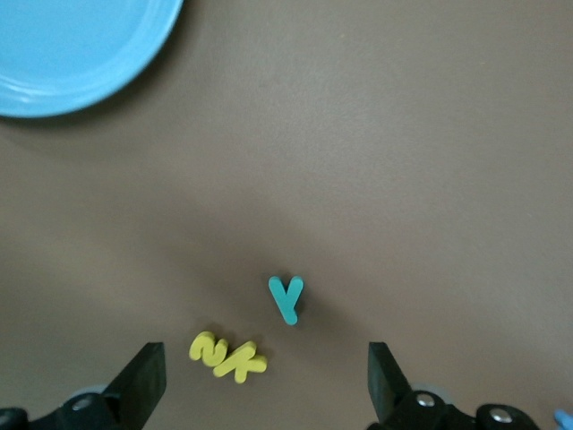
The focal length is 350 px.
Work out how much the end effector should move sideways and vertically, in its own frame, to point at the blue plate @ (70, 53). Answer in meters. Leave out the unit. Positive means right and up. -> -0.13, 0.16
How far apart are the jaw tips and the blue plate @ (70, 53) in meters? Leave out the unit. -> 0.21
